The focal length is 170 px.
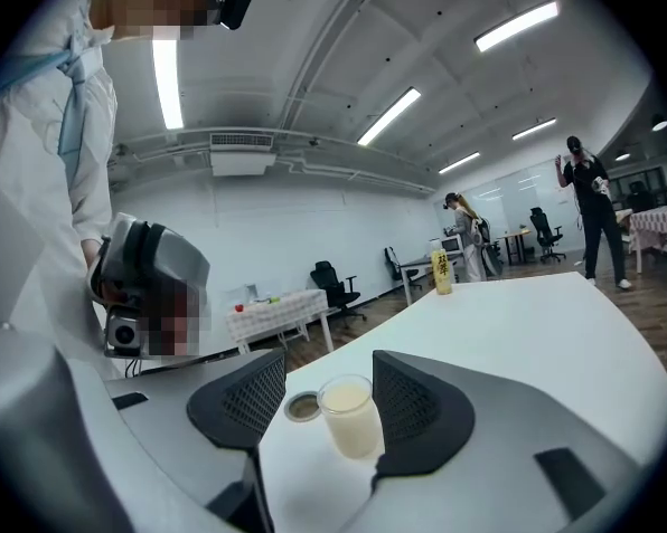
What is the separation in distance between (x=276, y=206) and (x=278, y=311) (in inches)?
73.24

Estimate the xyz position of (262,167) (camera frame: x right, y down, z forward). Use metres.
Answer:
(-1.052, -1.495, 2.190)

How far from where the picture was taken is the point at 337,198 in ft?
10.608

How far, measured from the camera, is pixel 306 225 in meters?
2.825

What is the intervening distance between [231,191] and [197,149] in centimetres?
79.0

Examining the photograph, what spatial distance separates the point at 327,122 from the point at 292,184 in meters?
1.252

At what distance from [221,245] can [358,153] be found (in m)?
3.285

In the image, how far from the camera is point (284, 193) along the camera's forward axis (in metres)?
2.678

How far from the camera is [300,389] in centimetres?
25.4

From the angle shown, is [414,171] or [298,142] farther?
[414,171]

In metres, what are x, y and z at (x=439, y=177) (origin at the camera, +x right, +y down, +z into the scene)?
(3.447, -2.898, 4.627)

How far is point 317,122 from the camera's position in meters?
2.295

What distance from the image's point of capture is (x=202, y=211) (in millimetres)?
1986

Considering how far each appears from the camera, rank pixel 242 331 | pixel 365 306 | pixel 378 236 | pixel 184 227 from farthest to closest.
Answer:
pixel 378 236 > pixel 365 306 > pixel 184 227 > pixel 242 331

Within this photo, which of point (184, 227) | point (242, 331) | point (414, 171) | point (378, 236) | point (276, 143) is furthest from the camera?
point (414, 171)

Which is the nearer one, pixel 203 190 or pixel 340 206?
pixel 203 190

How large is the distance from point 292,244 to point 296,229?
25.9 cm

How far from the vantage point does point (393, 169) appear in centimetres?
400.9

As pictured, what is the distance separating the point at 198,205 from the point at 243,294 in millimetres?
1508

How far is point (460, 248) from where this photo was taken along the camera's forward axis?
1.925 metres

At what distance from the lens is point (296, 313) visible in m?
1.525

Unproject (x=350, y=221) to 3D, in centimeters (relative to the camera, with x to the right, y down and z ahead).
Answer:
(35.2, -90.2, 332.9)

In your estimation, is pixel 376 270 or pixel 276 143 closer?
pixel 276 143
